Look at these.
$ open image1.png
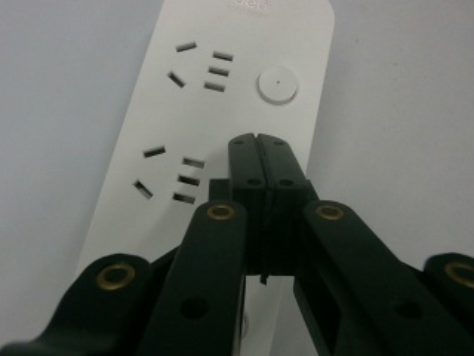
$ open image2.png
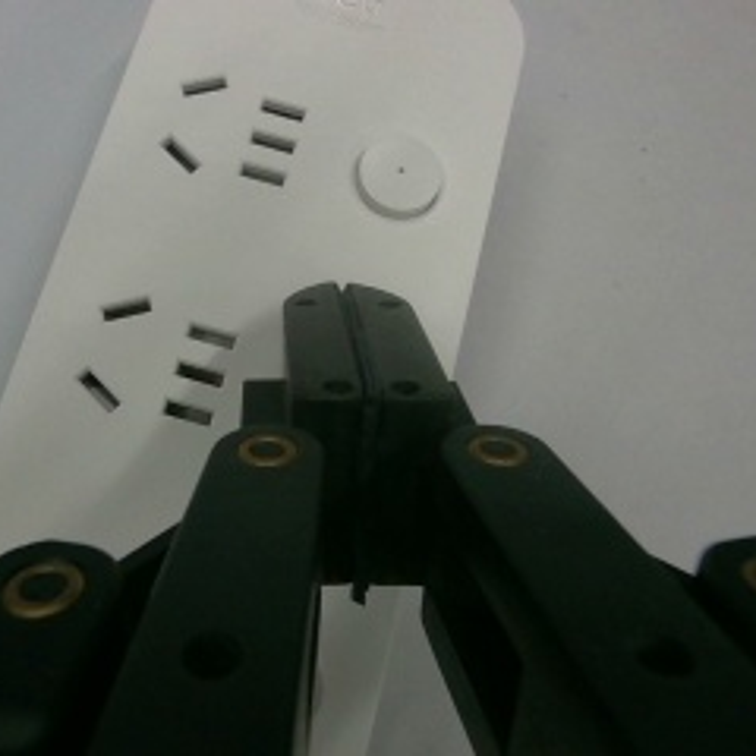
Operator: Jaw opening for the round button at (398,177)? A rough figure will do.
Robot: 15mm
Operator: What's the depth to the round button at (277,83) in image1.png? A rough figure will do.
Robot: 119mm
